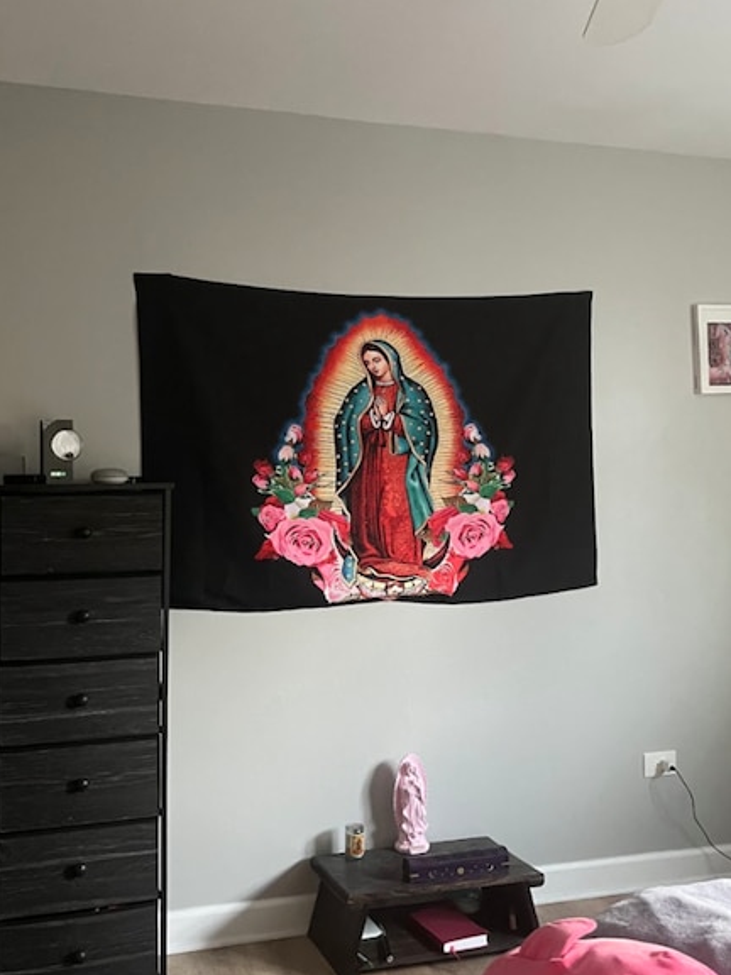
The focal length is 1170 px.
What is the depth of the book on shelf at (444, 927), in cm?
334.4
